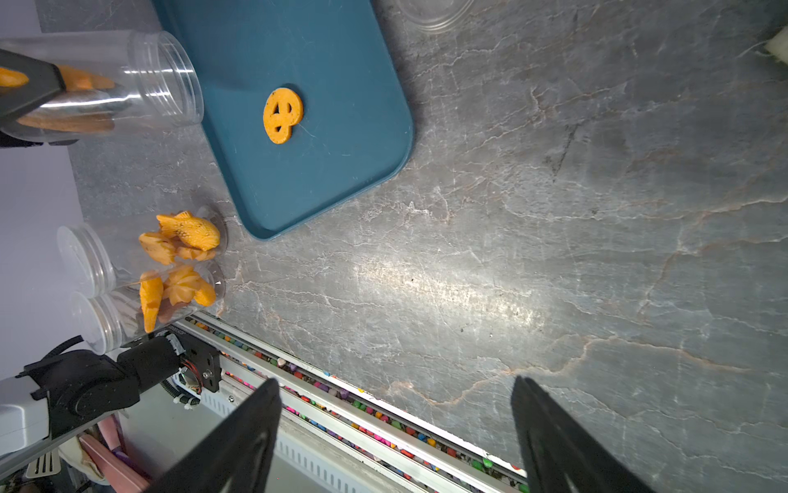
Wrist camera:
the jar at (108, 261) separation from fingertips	12 inches.
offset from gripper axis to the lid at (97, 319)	Left 11 inches; down 4 inches.
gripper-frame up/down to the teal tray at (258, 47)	Up 5 inches.
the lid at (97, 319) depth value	10 inches.
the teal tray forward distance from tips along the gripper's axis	10 inches.
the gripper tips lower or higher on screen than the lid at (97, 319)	Lower.
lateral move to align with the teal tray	Left 5 inches.
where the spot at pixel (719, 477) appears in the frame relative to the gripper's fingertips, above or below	Below.
